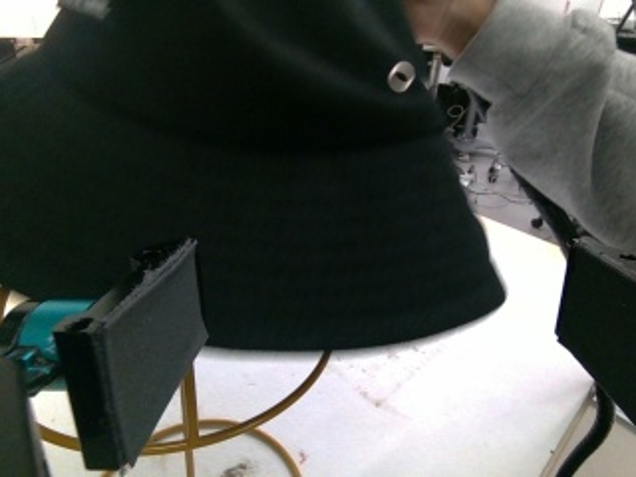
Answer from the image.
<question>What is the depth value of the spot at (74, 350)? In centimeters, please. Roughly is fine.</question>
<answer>6cm</answer>
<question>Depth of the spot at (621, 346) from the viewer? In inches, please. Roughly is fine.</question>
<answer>3in</answer>
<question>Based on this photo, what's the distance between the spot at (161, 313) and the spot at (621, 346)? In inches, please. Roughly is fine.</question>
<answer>3in</answer>
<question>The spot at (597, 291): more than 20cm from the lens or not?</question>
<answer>no</answer>
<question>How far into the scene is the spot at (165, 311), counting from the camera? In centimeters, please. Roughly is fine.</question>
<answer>7cm</answer>
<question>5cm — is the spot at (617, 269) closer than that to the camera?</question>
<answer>no</answer>
